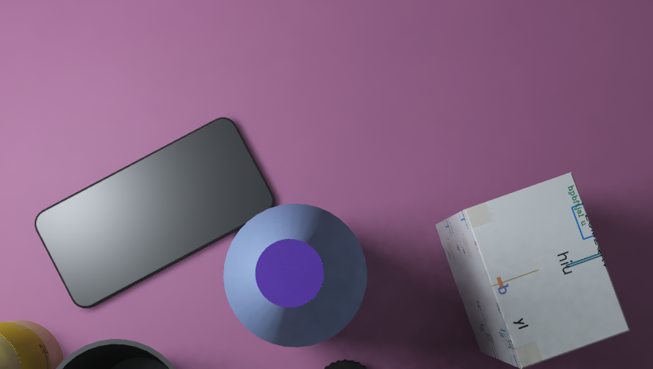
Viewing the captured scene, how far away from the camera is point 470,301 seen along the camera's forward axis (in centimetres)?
78.8

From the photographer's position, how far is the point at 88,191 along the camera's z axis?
2.742 ft

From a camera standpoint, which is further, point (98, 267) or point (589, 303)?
point (98, 267)

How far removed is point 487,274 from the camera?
0.666 meters

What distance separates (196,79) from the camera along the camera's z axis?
0.850m

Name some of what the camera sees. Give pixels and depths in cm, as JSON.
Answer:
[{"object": "box", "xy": [532, 274], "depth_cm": 66.5}, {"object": "bottle", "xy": [295, 275], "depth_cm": 54.0}]

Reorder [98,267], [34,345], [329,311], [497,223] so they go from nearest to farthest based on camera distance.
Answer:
[329,311]
[497,223]
[34,345]
[98,267]

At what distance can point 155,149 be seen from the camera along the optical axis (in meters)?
0.847

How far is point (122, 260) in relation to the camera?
0.832 meters

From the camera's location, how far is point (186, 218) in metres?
0.835

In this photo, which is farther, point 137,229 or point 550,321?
point 137,229

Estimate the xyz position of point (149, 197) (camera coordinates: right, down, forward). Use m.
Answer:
(-0.119, 0.009, 0.836)

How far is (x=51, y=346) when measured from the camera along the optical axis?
81.1 cm

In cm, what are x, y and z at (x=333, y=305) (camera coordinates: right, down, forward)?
(0.4, 6.1, 62.4)

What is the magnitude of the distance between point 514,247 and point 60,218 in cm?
32.7

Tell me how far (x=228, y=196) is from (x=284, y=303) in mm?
304

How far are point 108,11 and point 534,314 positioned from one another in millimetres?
375

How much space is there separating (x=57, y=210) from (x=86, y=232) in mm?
25
